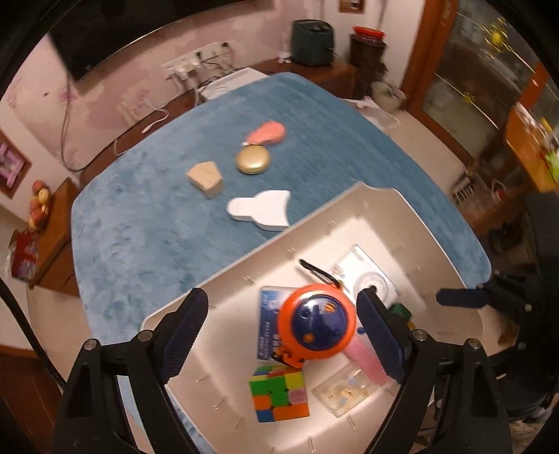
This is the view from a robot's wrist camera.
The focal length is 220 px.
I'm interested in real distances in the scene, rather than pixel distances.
Kindly provide the distance between the spot at 114,353 and the spot at 414,136.
172.3 centimeters
Which is nearer to us in this shot, the spot at 414,136 or the spot at 335,102?
the spot at 335,102
which of the spot at 124,280 and the spot at 262,265 does the camera see from farther away
the spot at 124,280
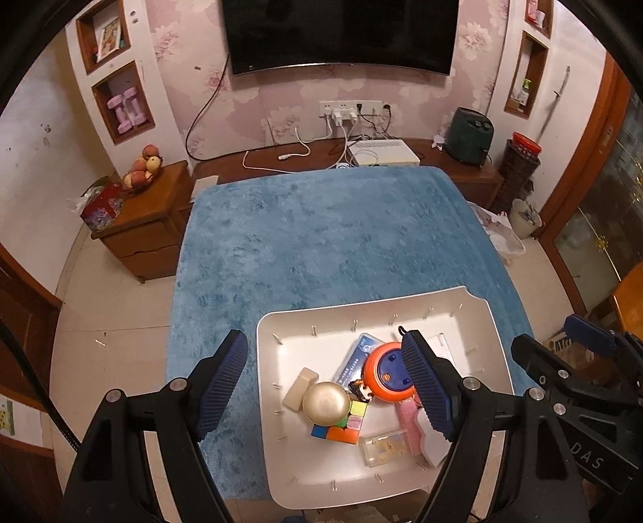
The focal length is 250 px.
Kindly provide the distance between the spot at 222,117 and the spot at 246,301.
108.2 centimeters
Which is nearer to us in this shot, the spot at 482,310 or the spot at 246,301?
the spot at 482,310
which of the spot at 442,88 and the spot at 459,413 does the camera see from farther away
the spot at 442,88
